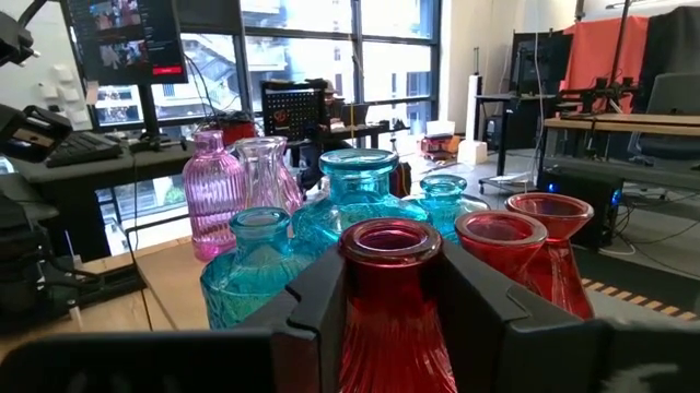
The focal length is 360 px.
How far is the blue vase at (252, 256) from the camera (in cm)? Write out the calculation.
Physical size: about 5.0 cm
Edges: (204, 296), (288, 228)
Size in the image = sqrt((288 - 204)^2 + (296 - 228)^2) = 108 px
Depth = focal length * physical size / size in the image = 360 * 5.0 / 108 = 16.7 cm
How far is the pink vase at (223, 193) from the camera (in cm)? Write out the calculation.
Physical size: about 5.5 cm
Edges: (186, 198), (244, 191)
Size in the image = sqrt((244 - 186)^2 + (198 - 191)^2) = 58 px
Depth = focal length * physical size / size in the image = 360 * 5.5 / 58 = 34.1 cm
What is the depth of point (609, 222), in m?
2.464
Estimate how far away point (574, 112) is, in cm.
287.3
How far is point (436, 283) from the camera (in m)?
0.097
